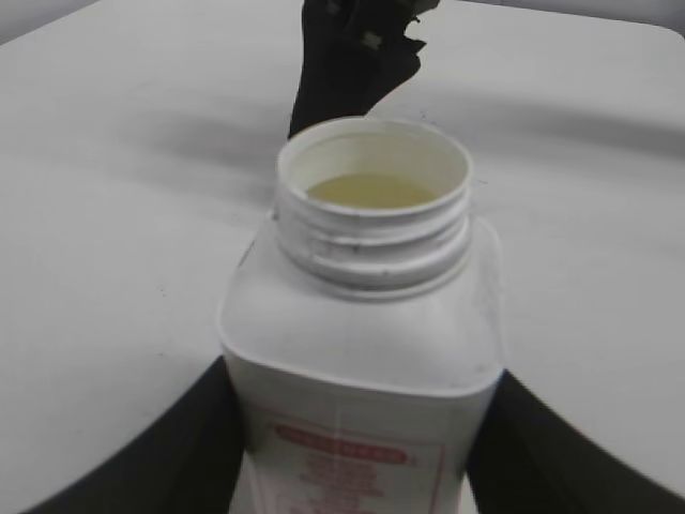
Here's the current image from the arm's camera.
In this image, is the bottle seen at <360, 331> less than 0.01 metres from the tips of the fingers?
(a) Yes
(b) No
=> b
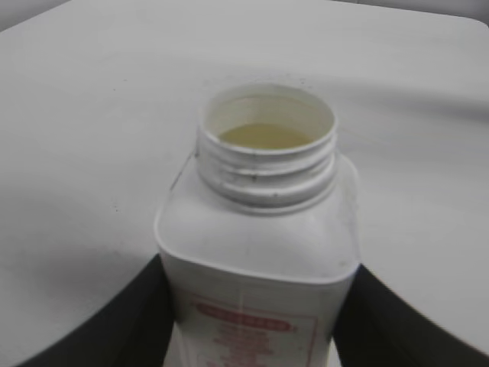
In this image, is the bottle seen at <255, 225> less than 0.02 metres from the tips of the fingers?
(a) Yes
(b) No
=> b
